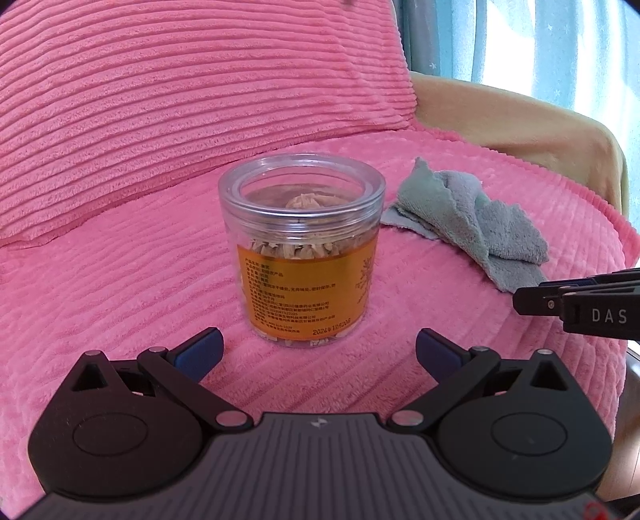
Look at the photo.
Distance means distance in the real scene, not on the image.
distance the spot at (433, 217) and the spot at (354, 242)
0.144 m
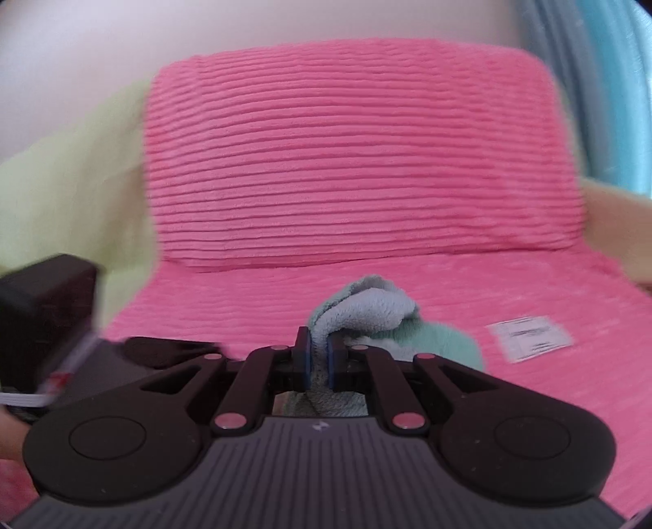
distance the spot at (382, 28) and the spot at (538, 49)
0.446 m
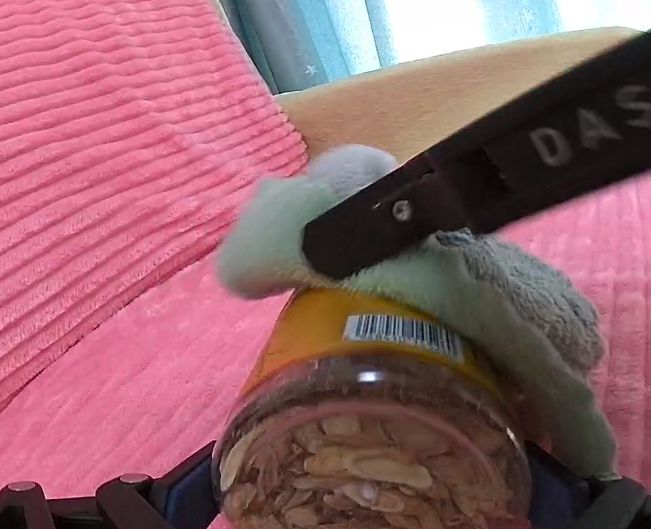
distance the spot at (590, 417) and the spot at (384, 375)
0.055 m
